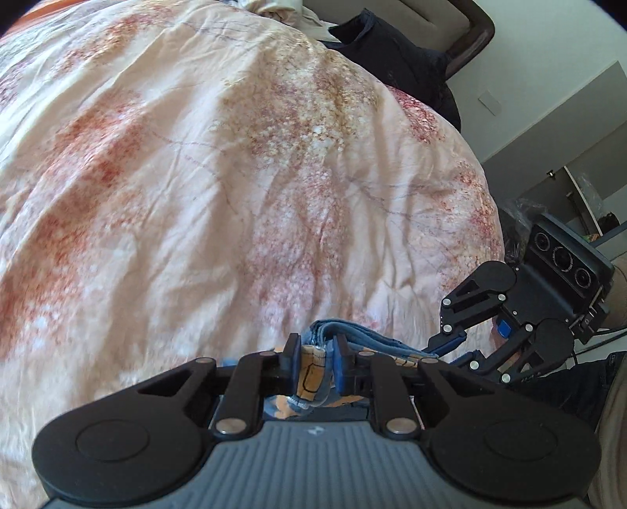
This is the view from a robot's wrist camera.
1. Tell which is farther away: the dark garment at pixel (392,51) or the bedspread at pixel (196,176).
The dark garment.
2. What's the straight distance from the pants at pixel (314,376) over to the bedspread at pixel (196,176)?
Roughly 19.7 cm.
3. Along the viewing direction, how far away is point (445,277)?
Roughly 35.9 cm.
4. depth from camera for point (356,360)
Roughly 10.9 cm.
5. What is the range offset of point (501,243) behind the pants at pixel (314,376)?
Roughly 27.7 cm.
6. i need the depth for point (385,200)
Roughly 36.6 cm.
7. What is the distance between point (318,124) and the dark garment at pixel (392,51), measured point to point?
Roughly 34.9 cm.
